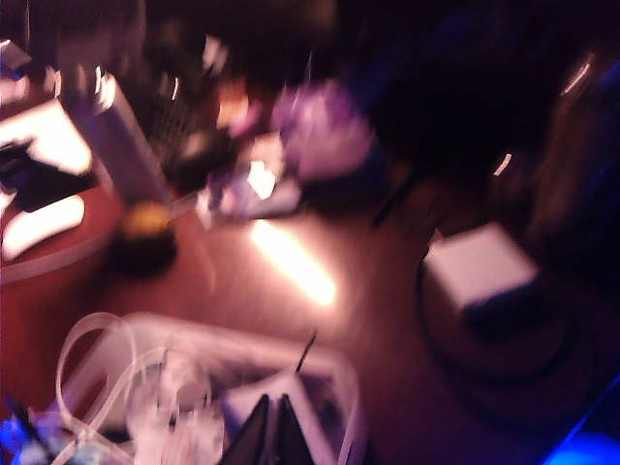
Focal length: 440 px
In the approach direction, what's the distance between the fingertips and the box seen at x=334, y=388? Report lengths in centimeters.
Answer:
15.9 cm.
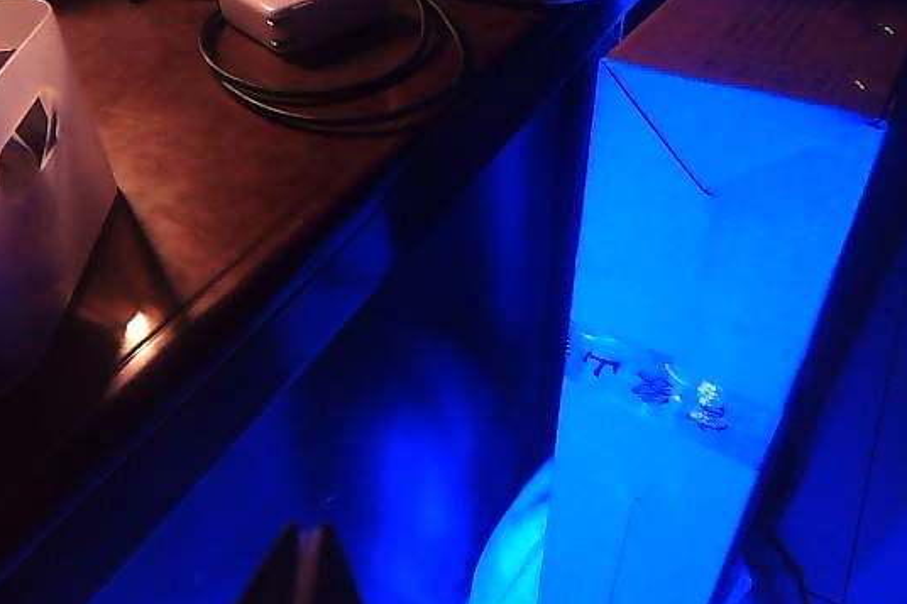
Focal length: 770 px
In the approach direction, what's the distance between the fingertips and the blue-glowing box seen at x=726, y=274? Report lengths in centimeters.
Answer:
24.4 cm.
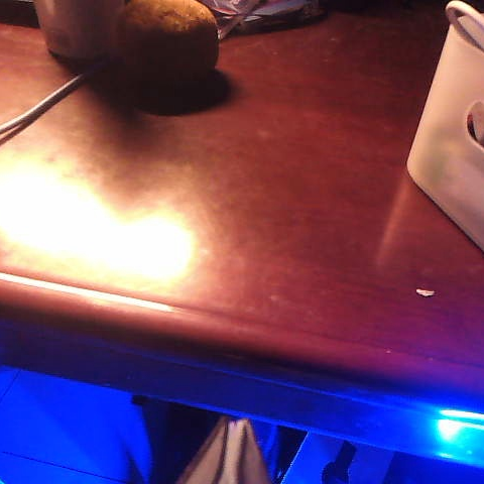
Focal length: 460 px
In the approach direction, what's the distance between the fingertips and the kiwi seen at x=165, y=45? Report lengths in centimeters.
Answer:
27.0 cm.
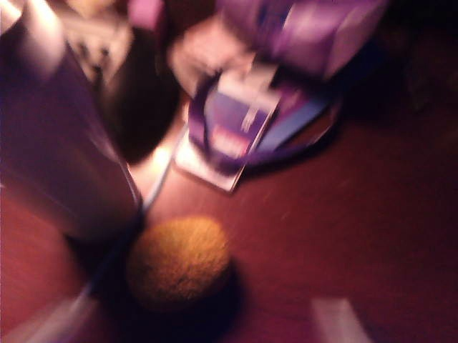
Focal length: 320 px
In the approach direction, what's the distance between the fingertips and the kiwi seen at x=179, y=261? Report lengths in centimeters.
Answer:
8.7 cm.
